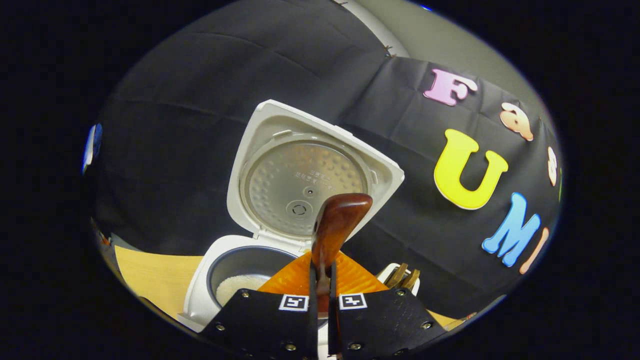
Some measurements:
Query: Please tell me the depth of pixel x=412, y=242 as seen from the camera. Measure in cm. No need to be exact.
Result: 56 centimetres, roughly.
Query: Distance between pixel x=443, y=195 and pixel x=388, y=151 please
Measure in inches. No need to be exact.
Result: Just about 14 inches.
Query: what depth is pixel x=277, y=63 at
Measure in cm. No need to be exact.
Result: Around 57 centimetres.
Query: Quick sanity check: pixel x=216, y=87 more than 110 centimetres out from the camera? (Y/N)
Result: N.
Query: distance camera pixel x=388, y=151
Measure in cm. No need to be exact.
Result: It's roughly 71 centimetres from the lens.
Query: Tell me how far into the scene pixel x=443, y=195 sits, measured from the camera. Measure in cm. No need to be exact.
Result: Roughly 52 centimetres from the viewpoint.
